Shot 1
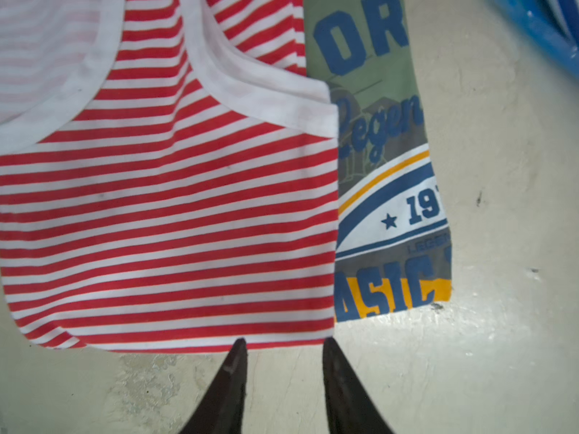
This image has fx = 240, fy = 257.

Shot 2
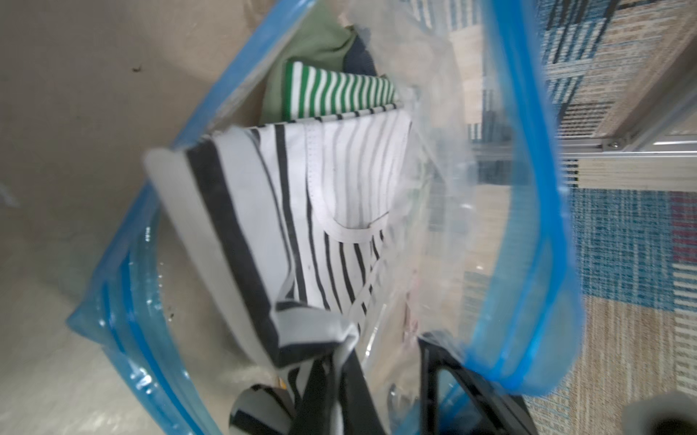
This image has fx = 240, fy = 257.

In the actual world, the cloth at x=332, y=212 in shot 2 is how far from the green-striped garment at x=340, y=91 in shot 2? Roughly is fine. ~8 centimetres
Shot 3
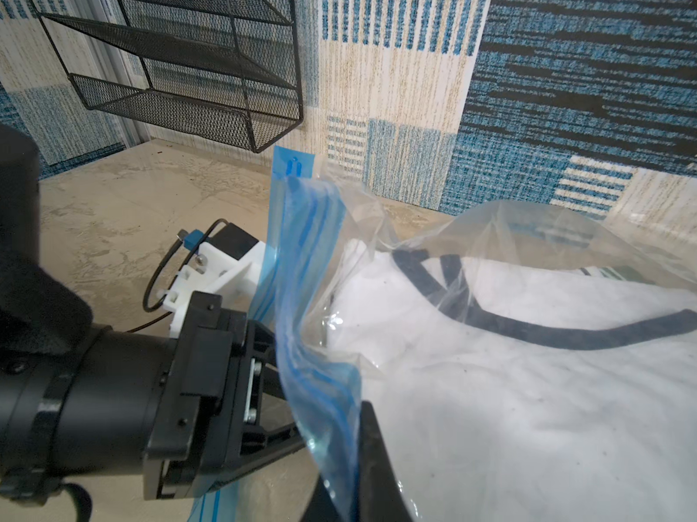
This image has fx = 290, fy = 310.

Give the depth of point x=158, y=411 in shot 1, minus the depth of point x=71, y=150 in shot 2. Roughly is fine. 13 centimetres
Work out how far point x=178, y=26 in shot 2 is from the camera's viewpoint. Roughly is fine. ~11 centimetres
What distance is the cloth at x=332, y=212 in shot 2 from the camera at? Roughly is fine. ~17 centimetres
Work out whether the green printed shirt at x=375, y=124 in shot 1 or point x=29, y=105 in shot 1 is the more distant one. point x=29, y=105 in shot 1
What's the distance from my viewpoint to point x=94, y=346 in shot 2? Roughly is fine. ~10 centimetres
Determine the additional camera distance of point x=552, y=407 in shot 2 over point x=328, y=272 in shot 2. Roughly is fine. ~30 centimetres
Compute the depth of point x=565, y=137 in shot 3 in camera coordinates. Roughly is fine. ~36 centimetres
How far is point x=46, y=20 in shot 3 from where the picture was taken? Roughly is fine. ~48 centimetres
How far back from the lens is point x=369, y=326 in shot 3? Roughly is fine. ~24 centimetres
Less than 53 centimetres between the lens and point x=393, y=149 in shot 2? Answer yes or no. yes
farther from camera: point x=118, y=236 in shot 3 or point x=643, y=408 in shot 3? point x=118, y=236 in shot 3
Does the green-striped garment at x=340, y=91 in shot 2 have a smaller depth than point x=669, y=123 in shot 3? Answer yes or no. yes
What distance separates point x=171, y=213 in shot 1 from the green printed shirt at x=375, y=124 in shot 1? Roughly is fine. ~12 centimetres
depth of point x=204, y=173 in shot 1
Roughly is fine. ~14 centimetres
